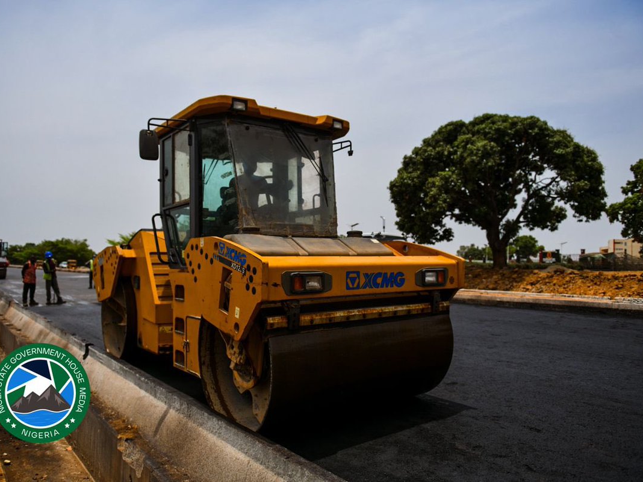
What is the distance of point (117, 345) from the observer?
6633mm

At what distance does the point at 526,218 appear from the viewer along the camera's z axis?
912 inches

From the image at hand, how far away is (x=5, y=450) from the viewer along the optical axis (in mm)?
4454

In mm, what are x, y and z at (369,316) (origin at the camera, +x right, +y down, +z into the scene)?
(381, 592, 4131)

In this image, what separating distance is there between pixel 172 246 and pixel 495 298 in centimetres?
1079

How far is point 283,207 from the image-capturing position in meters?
4.73

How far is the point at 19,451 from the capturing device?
445cm

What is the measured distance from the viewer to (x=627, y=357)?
7.16 meters

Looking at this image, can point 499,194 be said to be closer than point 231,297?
No

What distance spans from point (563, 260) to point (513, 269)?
24.9 m

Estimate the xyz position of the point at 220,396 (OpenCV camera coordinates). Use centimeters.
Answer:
(-80, 123, 413)

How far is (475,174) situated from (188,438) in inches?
785

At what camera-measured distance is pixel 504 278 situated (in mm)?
21066

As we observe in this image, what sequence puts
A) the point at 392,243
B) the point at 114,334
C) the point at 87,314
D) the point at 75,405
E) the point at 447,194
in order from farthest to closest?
the point at 447,194 > the point at 87,314 > the point at 114,334 > the point at 392,243 > the point at 75,405

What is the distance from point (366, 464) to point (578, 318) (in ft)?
30.2

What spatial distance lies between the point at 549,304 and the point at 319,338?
10453 mm

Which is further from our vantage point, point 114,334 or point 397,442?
point 114,334

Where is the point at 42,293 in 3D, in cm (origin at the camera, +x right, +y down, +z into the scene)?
(-1022, 194, 1892)

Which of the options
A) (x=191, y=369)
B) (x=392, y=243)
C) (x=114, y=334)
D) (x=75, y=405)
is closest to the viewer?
(x=75, y=405)

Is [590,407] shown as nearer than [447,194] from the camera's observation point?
Yes

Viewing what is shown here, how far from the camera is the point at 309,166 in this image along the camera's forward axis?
16.5 feet

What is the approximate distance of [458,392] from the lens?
547cm

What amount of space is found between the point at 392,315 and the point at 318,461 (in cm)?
130
